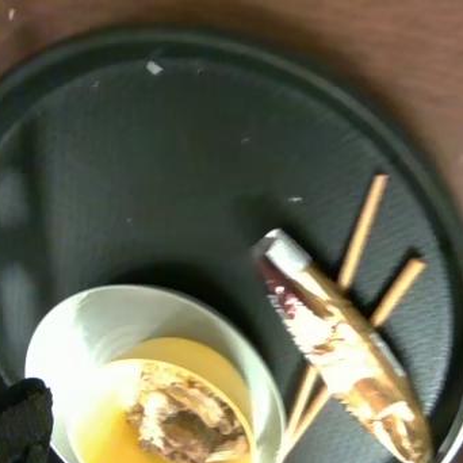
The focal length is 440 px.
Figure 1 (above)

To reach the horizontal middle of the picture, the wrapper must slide left.
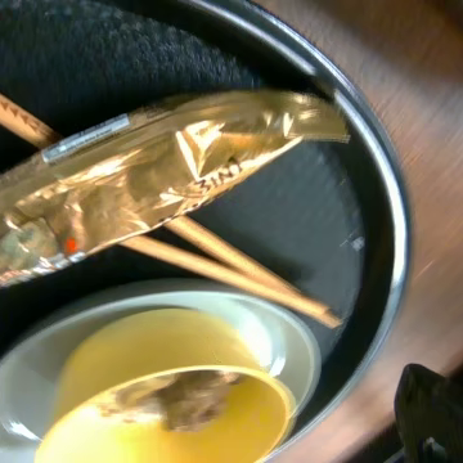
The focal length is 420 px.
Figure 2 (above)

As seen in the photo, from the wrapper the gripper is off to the right.
